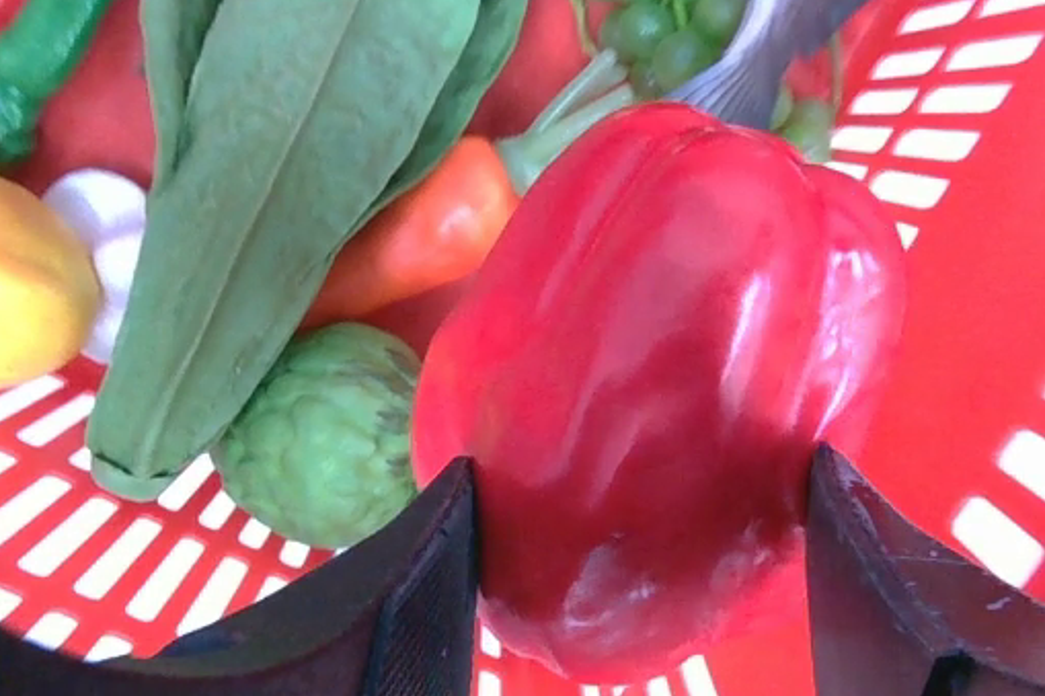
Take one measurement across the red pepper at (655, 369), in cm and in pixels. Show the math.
Physical size ~ 9.1 cm
Edges: (516, 652), (770, 136)
Size in pixels = sqrt((770 - 516)**2 + (652 - 136)**2) = 575 px
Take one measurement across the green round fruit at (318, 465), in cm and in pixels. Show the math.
Physical size ~ 7.0 cm
Edges: (271, 530), (406, 346)
Size in pixels = sqrt((406 - 271)**2 + (530 - 346)**2) = 228 px
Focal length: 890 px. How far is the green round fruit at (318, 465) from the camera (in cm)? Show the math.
Distance from the camera = focal length * physical size / size in pixels = 890 * 7.0 / 228 = 27.3 cm
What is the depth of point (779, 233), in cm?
12.6
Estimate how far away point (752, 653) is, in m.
0.213
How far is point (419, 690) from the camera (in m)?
0.090
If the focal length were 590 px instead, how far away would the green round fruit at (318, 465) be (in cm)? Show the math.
Distance from the camera = focal length * physical size / size in pixels = 590 * 7.0 / 228 = 18.1 cm
